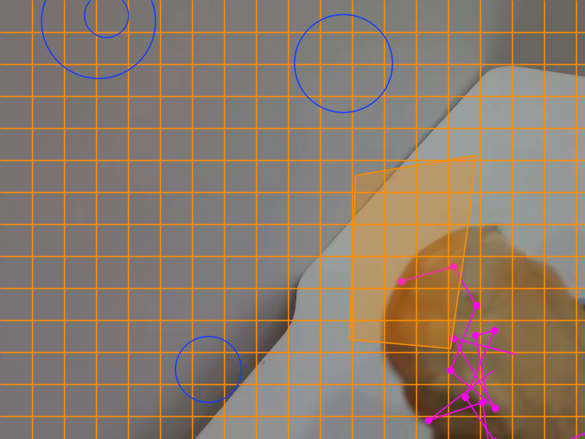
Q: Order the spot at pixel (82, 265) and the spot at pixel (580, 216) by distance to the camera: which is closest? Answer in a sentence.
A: Checking the spot at pixel (82, 265) against the spot at pixel (580, 216), the one with less depth is the spot at pixel (82, 265).
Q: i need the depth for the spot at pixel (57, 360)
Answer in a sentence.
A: Judging by eye, the spot at pixel (57, 360) is 291 mm from the camera.
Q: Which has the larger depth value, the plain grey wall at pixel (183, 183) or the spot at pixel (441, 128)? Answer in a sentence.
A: Between the plain grey wall at pixel (183, 183) and the spot at pixel (441, 128), the one lying at greater depth is the spot at pixel (441, 128).
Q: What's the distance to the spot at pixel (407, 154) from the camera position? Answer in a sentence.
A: The range from the camera to the spot at pixel (407, 154) is 547 mm.
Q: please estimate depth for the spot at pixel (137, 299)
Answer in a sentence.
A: The distance between the lens and the spot at pixel (137, 299) is 321 mm.
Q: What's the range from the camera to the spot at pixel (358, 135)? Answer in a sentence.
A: The spot at pixel (358, 135) appears at a camera distance of 460 mm.
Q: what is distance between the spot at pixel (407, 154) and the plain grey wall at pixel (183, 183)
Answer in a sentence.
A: Measured point to point, the spot at pixel (407, 154) and the plain grey wall at pixel (183, 183) are 291 mm apart.
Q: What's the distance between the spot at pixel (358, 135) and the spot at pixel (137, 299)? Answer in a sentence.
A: As the crow flies, the spot at pixel (358, 135) to the spot at pixel (137, 299) is 232 mm.
